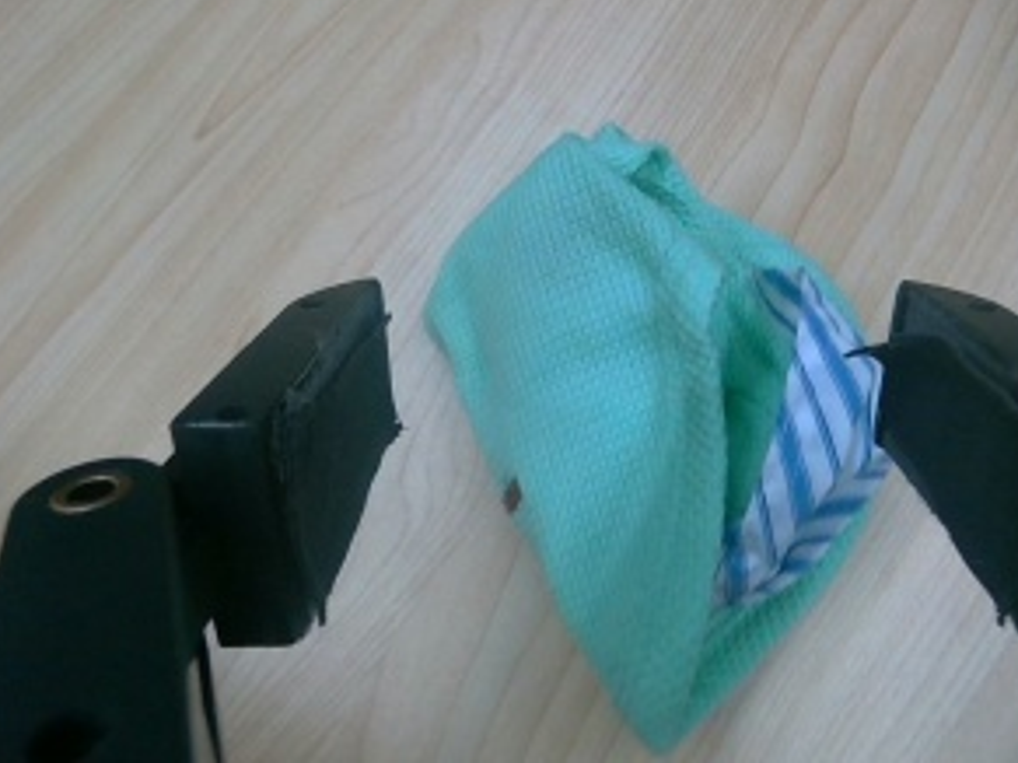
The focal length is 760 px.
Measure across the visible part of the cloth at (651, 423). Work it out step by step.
Physical span ~ 12.8 cm
Endpoints: (464, 236), (820, 593)
Span in pixels = sqrt((820 - 464)**2 + (593 - 236)**2) = 504 px
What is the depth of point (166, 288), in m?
0.244
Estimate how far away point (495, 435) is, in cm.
18.5
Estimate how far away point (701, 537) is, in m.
0.151
